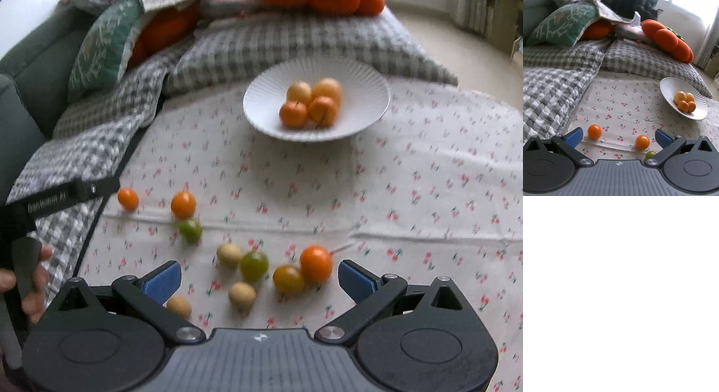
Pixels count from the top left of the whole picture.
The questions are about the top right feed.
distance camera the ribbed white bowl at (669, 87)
39.9 cm

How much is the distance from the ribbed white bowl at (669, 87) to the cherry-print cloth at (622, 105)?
20.2 cm

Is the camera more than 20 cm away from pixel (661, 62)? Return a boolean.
true

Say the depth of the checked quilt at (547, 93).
23.1 cm

